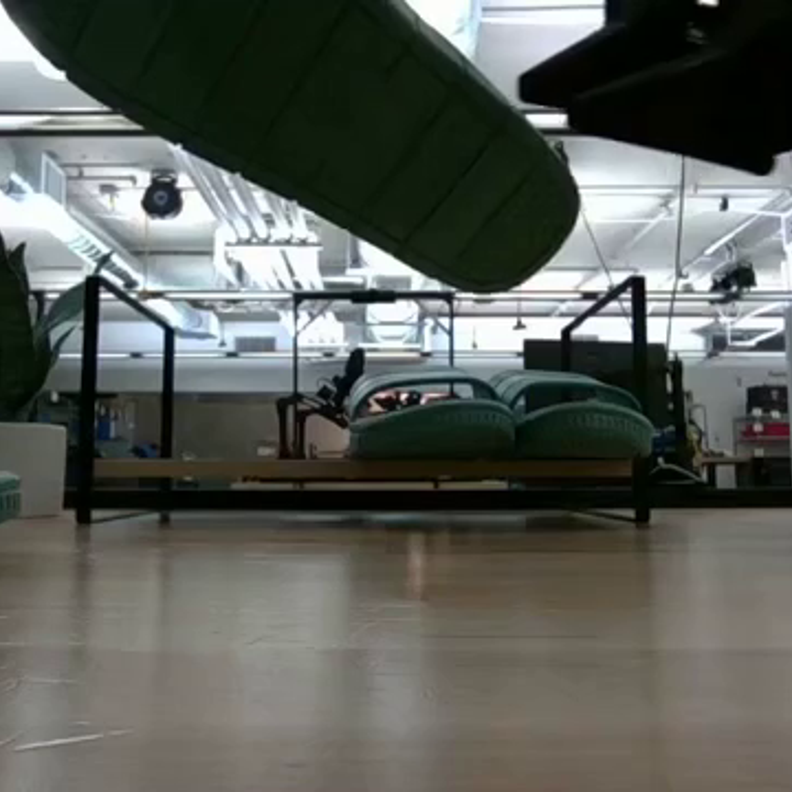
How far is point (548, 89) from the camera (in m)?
0.32
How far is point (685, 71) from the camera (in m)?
0.26
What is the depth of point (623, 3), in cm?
32.3
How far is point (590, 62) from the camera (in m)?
0.32
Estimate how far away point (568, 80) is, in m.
0.32
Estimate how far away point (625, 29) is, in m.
0.32
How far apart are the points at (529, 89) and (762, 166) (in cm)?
10.3
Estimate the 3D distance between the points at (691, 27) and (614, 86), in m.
0.09
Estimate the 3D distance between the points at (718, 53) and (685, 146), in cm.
3.3
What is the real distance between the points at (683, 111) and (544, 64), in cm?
6.9
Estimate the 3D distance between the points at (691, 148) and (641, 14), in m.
0.08
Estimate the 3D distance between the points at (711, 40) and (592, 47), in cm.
6.2
